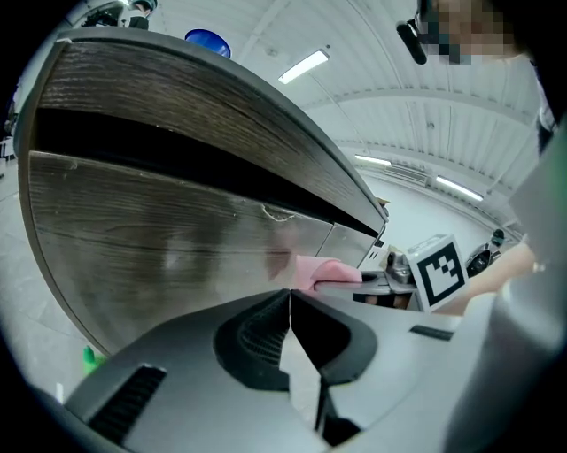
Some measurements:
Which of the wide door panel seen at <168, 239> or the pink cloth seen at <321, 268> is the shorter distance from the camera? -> The wide door panel
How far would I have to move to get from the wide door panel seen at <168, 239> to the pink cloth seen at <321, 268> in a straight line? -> 7.0 inches
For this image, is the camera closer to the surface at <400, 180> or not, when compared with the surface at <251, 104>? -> No
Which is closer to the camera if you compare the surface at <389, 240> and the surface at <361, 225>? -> The surface at <361, 225>
